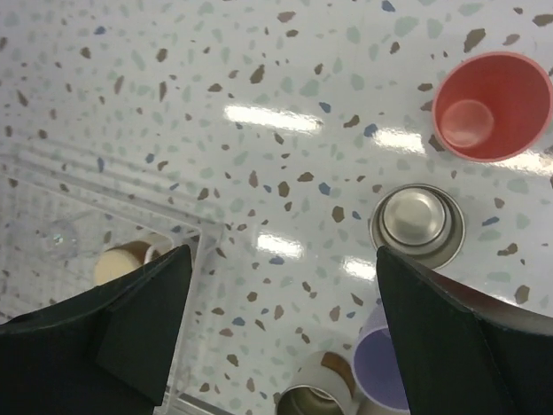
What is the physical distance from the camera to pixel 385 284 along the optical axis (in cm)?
13.3

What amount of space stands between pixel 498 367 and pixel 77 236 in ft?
1.41

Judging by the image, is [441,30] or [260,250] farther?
[260,250]

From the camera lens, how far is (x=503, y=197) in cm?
33.8

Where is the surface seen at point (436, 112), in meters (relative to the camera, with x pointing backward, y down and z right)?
(-0.266, -0.074, 0.124)

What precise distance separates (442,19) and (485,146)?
0.14m

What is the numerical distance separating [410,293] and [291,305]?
33.9 centimetres

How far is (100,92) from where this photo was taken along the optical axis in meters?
0.50

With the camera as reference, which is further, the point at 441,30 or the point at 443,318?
the point at 441,30

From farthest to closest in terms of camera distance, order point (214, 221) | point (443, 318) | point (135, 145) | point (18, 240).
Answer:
point (18, 240) → point (135, 145) → point (214, 221) → point (443, 318)

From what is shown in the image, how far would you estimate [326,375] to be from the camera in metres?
0.37

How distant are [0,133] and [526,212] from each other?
75.1cm

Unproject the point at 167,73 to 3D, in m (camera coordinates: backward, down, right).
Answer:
(-0.457, -0.174, -0.141)

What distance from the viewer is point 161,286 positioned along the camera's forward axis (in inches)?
4.54

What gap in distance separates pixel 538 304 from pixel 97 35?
631 millimetres

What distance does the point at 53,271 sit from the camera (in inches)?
22.46

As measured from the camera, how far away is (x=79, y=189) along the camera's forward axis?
20.94 inches

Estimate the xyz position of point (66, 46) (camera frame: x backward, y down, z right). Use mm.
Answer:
(-511, -233, -303)

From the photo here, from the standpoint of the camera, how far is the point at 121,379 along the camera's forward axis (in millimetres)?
87

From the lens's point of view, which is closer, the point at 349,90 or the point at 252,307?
the point at 349,90

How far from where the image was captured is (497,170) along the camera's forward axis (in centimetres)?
33.8

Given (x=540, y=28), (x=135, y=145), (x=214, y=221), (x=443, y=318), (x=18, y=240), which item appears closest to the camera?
(x=443, y=318)

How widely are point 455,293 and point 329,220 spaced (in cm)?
31.3
